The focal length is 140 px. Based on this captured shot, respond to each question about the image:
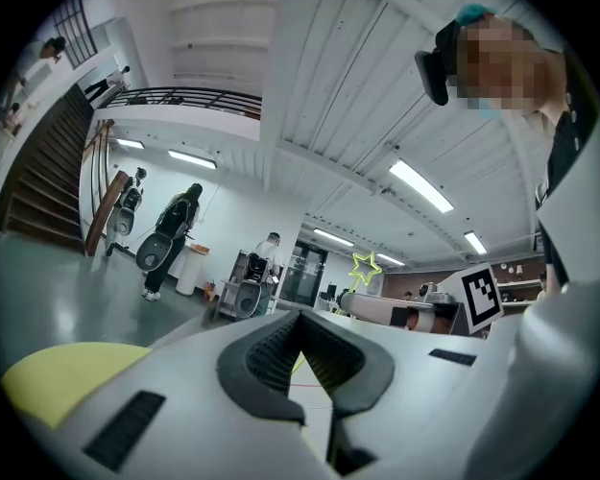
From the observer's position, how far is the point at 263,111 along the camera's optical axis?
1.259m

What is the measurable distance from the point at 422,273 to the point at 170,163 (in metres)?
8.243

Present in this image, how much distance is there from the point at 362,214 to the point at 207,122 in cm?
334.5

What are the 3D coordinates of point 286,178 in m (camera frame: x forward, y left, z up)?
(2.663, 0.257, 1.199)

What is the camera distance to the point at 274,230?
2.853 m

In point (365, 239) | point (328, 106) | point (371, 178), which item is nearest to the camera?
point (328, 106)

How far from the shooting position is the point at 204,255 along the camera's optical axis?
81.37 inches

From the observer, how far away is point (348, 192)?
2539mm

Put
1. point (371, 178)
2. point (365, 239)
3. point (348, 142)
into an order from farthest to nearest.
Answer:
point (365, 239) > point (371, 178) > point (348, 142)

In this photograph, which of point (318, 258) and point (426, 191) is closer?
point (426, 191)

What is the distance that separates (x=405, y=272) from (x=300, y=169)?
16.975 feet

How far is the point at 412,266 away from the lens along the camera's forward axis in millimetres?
4468

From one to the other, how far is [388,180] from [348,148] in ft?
2.713

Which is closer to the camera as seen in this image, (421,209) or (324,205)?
(421,209)

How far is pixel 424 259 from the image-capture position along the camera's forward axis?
13.457ft

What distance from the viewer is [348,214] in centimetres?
324.4

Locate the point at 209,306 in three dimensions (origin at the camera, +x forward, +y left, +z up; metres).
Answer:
(1.834, 1.337, -0.996)

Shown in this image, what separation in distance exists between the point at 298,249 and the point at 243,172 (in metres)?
3.088

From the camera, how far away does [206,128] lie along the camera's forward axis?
1.558 metres

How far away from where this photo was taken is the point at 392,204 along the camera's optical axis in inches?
84.65

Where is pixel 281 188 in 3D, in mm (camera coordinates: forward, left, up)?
(3040, 396, 1122)

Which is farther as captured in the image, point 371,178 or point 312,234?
point 312,234

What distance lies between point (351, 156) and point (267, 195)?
1.834 metres
